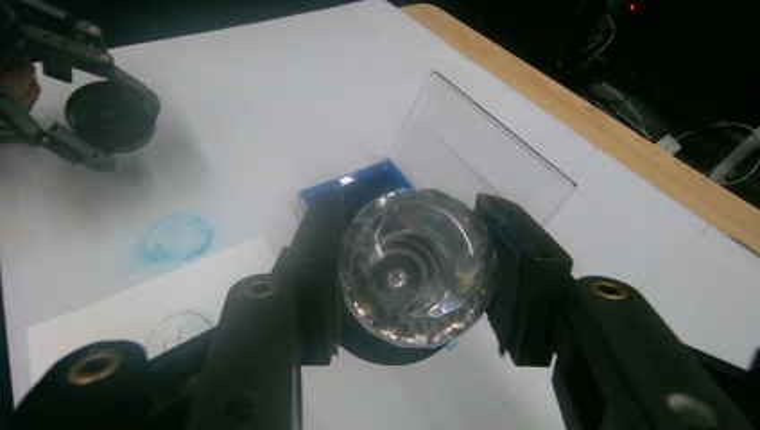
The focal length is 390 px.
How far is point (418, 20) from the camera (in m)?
0.592
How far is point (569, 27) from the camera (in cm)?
140.0
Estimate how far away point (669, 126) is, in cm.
159.4
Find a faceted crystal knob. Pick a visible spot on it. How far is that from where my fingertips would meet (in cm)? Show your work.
Where the fingertips would meet: at (410, 237), depth ≈ 11.2 cm
Faceted crystal knob: at (418, 257), depth ≈ 8.6 cm
Forward = object depth - fingertip depth = 8.6 - 11.2 = -2.6 cm
Right of the fingertips ≈ 0.0 cm
Down from the fingertips ≈ 0.3 cm
Total distance = √(forward² + right² + down²) = √((-2.6)² + 0.0² + 0.3²) = 2.6 cm
